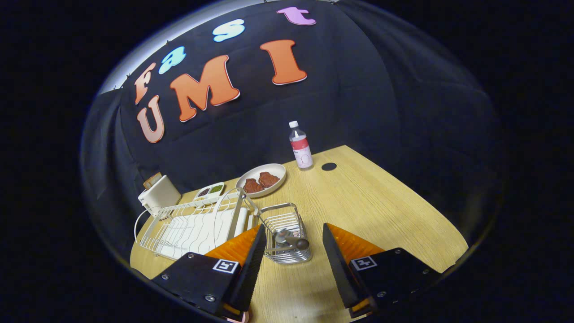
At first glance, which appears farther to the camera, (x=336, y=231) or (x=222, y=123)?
(x=222, y=123)

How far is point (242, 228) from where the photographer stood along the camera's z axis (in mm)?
298

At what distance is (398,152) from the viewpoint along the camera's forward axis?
64.3 cm

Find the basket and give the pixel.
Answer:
[287,224]

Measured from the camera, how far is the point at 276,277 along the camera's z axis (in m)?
0.18

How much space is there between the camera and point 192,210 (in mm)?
429

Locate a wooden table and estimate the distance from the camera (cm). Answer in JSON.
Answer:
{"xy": [381, 211], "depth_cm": 24.2}

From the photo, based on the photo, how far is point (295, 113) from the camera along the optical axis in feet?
1.86

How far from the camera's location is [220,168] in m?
0.69

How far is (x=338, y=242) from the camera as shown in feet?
0.32

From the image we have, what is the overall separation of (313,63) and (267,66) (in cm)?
19.0

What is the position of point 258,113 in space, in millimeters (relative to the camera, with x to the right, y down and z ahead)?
(-135, -257, 561)

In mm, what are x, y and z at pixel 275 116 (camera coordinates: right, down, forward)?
(-67, -239, 572)

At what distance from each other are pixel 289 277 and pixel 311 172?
36.4 centimetres

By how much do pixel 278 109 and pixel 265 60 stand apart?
0.26 m

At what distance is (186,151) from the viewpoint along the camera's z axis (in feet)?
2.06

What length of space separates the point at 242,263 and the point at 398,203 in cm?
30.5

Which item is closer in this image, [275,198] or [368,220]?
[368,220]

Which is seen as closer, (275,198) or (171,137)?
(275,198)
